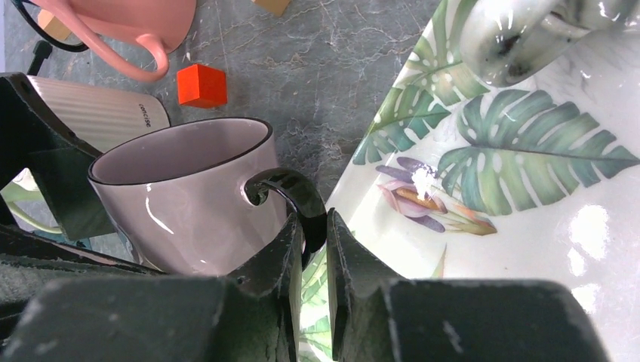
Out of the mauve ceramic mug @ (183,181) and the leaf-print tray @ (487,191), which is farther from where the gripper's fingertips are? the leaf-print tray
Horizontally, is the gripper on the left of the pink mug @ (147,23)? no
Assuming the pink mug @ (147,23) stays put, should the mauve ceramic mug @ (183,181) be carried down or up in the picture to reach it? up
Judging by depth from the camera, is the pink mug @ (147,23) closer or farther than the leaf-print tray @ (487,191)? farther
